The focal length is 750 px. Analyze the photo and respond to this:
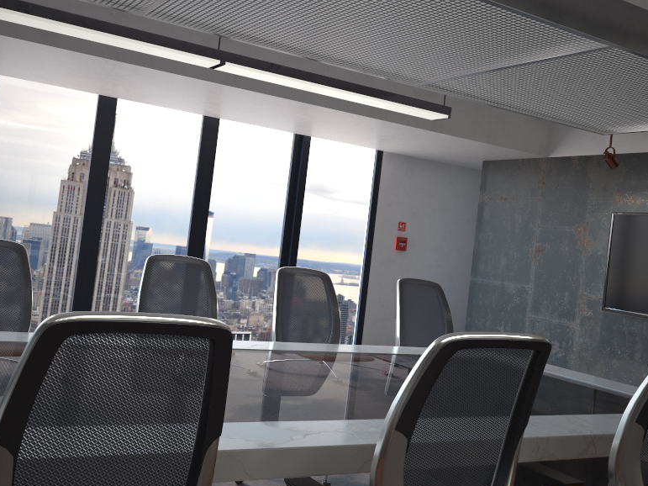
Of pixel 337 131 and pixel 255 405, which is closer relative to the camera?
pixel 255 405

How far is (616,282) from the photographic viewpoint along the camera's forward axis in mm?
7085

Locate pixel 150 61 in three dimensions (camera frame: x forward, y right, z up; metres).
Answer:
(5.75, -1.36, 1.42)

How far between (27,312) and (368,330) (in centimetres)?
591

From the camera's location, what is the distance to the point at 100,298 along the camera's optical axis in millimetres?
7614

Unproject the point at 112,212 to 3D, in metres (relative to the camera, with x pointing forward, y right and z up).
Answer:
(7.62, -2.18, 0.32)

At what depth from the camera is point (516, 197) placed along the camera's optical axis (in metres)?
8.43

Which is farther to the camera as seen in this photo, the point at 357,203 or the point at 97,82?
the point at 357,203

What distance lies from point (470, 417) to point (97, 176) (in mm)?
6162

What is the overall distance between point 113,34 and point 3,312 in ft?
6.10

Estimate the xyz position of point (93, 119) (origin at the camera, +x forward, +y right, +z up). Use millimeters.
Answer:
(7462, -2337, 1249)

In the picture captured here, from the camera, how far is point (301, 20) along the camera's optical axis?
130 inches

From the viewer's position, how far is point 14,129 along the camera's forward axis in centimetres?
708

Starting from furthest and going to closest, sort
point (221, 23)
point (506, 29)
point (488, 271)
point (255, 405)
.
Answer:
point (488, 271), point (221, 23), point (506, 29), point (255, 405)

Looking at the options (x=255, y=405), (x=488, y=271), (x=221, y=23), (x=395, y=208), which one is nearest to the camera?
(x=255, y=405)

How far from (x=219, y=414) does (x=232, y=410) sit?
2.95 feet

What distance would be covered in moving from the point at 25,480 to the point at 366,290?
7827 mm

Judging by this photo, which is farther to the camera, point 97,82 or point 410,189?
point 410,189

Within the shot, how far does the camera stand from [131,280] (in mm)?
7772

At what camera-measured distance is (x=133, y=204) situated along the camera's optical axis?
7.73m

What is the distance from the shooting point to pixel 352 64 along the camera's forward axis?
13.1 feet

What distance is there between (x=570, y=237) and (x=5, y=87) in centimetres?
581

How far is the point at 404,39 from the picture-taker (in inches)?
134
